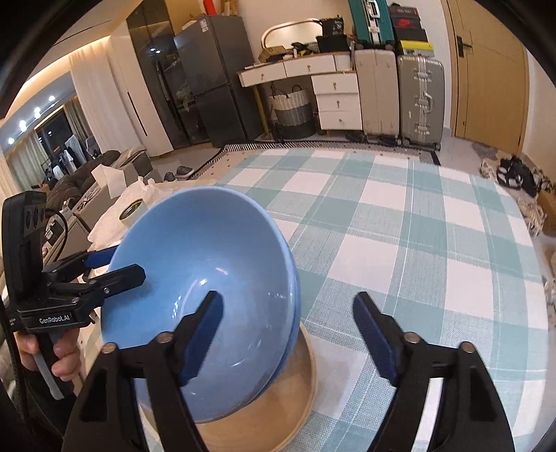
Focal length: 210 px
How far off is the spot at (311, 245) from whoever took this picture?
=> 29.6 centimetres
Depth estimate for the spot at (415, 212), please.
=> 29.5 centimetres
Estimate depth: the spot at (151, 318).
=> 14.5 centimetres
